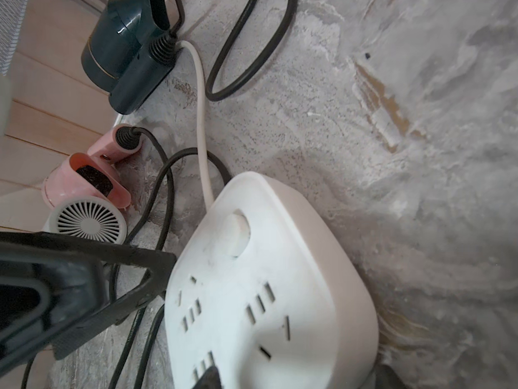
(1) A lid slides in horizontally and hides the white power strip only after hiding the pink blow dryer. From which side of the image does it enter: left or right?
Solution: left
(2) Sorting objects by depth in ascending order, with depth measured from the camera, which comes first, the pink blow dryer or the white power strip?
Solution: the white power strip
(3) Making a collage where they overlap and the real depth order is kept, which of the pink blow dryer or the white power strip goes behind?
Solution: the pink blow dryer
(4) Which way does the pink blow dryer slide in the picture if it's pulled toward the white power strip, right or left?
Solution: right
